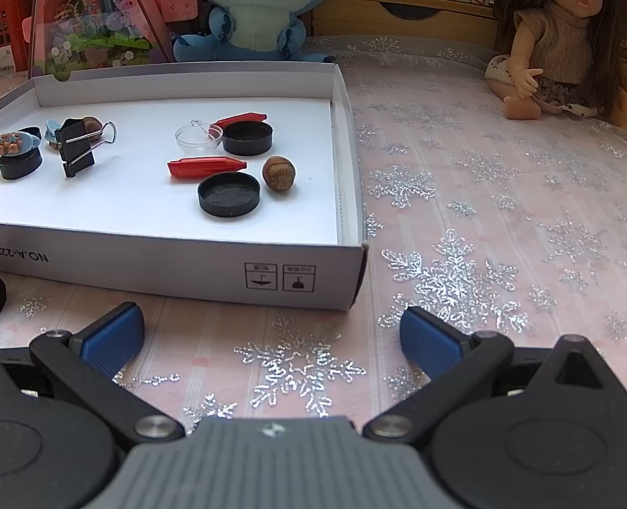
is the shallow white cardboard tray at (172, 251) closer than 2.7 in to the camera
(yes/no)
Answer:
No.
I'd like the distance from the camera to the doll at (562, 32). Give it in inches. Reply in plain English.
Answer:
The camera is 12.8 in from the doll at (562, 32).
At what distance from the camera does the black binder clip at (77, 143) appear in inches? Reply in plain English.
Answer:
The black binder clip at (77, 143) sits about 8.6 in away.
Looking at this photo, what's the depth of point (400, 186) in inches? Reply in plain English.
Answer:
Its depth is about 9.4 in.
